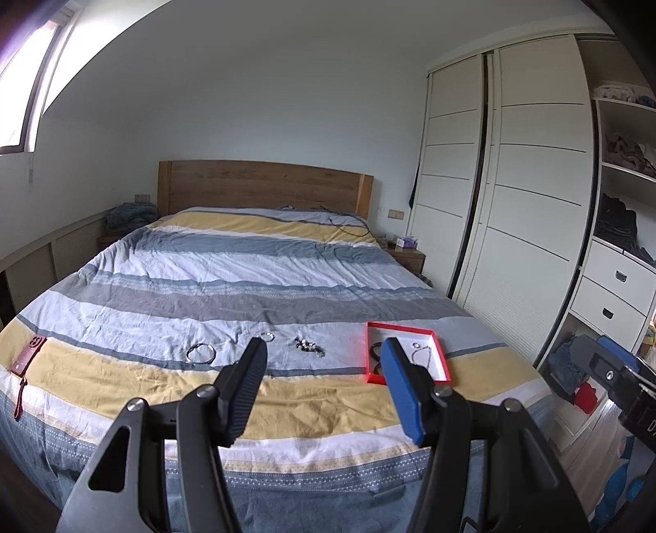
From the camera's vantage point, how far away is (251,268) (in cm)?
103.8

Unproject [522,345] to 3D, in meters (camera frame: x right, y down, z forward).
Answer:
(1.163, 0.409, 1.104)

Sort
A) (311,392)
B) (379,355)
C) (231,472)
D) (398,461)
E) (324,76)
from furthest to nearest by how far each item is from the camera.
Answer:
(324,76)
(379,355)
(311,392)
(398,461)
(231,472)

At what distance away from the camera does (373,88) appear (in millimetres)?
1838

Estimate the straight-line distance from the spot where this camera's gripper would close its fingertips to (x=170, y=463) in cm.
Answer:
35.5

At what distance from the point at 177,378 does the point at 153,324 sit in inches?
8.66

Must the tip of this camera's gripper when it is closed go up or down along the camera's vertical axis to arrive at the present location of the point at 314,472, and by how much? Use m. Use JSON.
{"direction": "down", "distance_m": 0.270}

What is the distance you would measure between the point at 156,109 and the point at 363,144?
1.931 meters

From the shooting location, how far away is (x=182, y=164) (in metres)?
1.698

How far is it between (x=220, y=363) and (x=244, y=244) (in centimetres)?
92.7

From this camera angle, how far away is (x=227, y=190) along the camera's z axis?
6.139 feet

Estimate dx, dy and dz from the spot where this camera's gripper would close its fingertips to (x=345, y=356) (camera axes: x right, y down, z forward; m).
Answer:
(0.051, 0.165, 0.473)

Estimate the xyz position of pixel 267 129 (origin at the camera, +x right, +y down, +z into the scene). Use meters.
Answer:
(-0.473, -1.226, 1.810)

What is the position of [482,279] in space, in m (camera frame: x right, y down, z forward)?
(1.087, 0.019, 1.489)

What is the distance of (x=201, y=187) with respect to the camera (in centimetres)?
181.0

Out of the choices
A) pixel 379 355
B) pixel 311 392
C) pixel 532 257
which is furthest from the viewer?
pixel 532 257

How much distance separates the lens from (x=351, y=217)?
77.30 inches

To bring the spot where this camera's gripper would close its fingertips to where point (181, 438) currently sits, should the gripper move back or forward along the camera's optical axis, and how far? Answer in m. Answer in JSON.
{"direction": "back", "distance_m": 0.078}

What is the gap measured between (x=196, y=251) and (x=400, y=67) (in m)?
2.495

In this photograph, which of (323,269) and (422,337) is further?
(323,269)

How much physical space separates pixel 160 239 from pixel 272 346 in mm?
1133

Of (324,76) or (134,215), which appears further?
(324,76)

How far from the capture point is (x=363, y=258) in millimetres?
1430

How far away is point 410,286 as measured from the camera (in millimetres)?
1095

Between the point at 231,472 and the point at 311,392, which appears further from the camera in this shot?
the point at 311,392

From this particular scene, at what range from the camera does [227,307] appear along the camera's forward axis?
0.722m

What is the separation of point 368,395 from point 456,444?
0.484 metres
